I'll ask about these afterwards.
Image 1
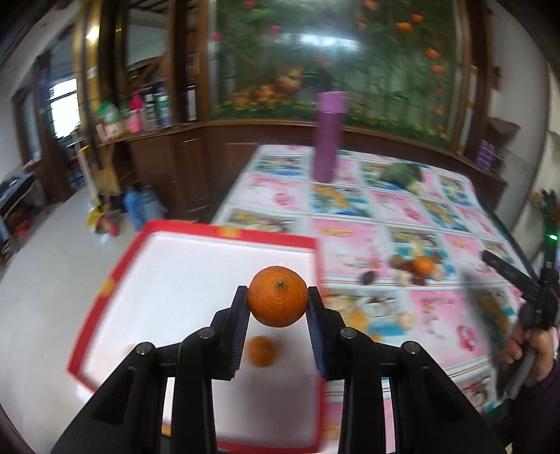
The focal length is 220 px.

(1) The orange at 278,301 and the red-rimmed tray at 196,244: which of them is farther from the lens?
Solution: The red-rimmed tray.
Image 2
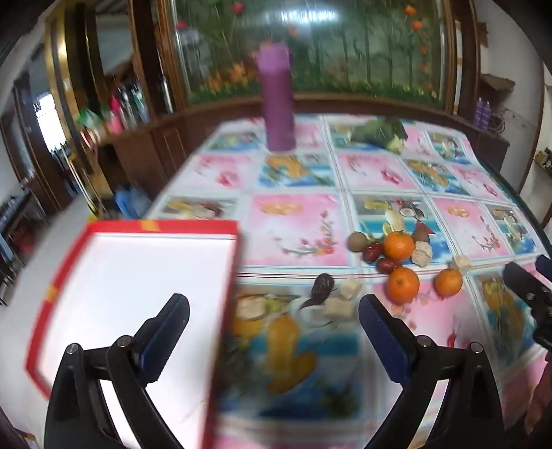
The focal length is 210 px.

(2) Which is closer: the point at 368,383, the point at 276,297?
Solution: The point at 368,383.
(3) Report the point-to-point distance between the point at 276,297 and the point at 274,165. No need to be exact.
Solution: 0.26 m.
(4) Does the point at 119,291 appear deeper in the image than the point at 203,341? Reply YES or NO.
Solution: YES.
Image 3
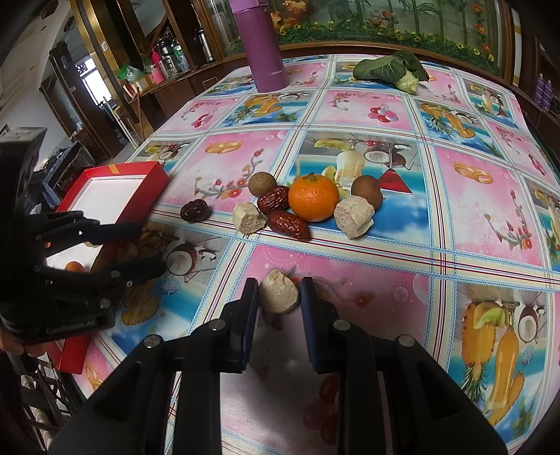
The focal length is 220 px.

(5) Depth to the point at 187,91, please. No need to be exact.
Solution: 1.15 m.
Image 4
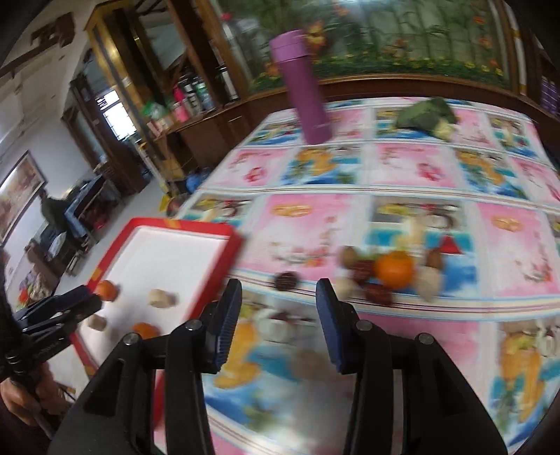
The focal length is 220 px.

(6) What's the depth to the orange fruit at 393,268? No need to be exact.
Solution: 0.15 m.
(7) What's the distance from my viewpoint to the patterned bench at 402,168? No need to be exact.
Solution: 0.27 m.
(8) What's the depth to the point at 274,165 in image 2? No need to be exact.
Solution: 0.39 m.
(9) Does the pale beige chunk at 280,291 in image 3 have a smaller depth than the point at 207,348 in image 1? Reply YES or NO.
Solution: NO.
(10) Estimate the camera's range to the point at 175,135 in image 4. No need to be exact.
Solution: 1.72 m.
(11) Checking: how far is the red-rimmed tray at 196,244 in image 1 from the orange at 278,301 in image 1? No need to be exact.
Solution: 0.24 m.
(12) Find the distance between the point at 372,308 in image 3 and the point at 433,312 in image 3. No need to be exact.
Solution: 0.04 m.
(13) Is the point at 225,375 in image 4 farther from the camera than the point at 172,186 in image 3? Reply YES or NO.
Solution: NO.
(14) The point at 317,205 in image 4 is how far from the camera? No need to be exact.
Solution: 0.27 m.
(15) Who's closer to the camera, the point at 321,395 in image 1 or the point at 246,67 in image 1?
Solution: The point at 321,395 in image 1.
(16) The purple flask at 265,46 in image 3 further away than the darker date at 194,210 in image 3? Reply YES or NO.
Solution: YES.
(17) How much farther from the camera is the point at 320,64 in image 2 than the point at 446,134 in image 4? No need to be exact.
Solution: 0.75 m.
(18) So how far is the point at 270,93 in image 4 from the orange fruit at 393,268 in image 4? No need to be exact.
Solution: 1.34 m.
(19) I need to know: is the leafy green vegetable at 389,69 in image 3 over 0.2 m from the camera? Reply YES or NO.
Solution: YES.
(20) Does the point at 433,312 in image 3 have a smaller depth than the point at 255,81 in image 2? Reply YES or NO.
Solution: YES.
